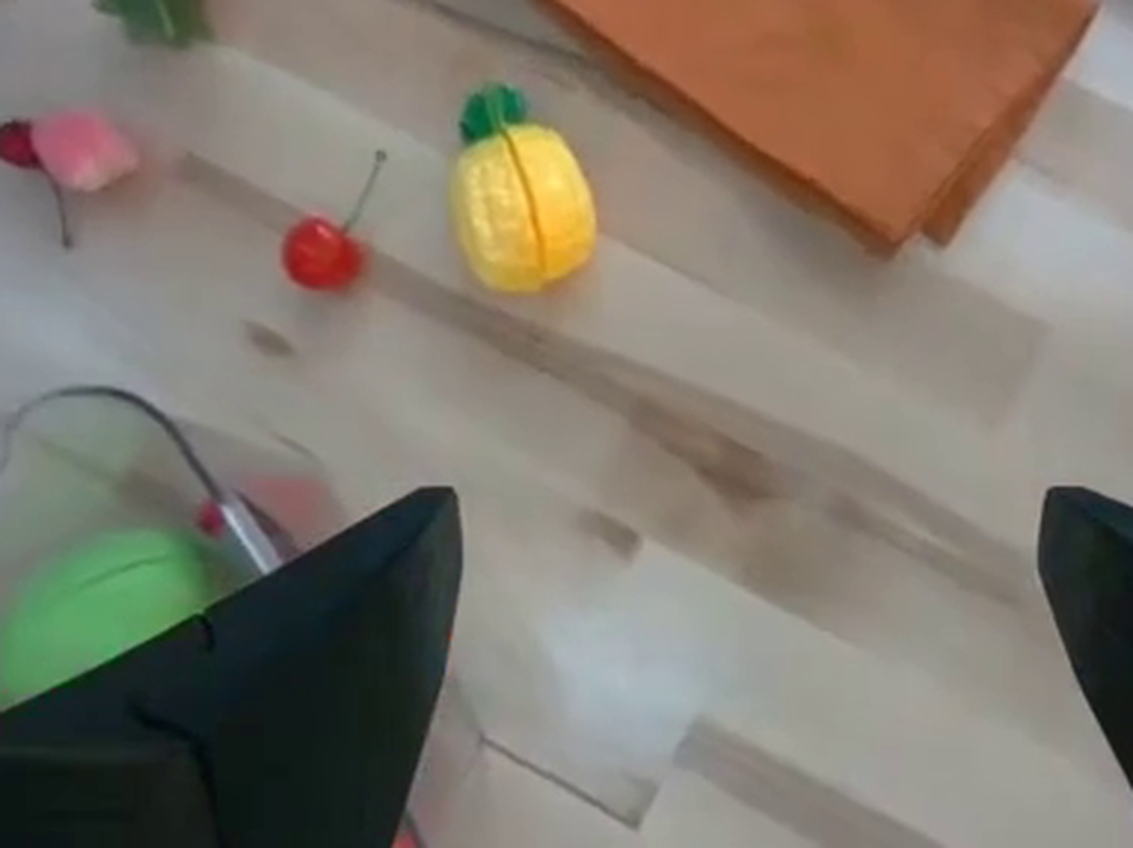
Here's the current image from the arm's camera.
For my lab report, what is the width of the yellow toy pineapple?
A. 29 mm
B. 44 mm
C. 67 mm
B
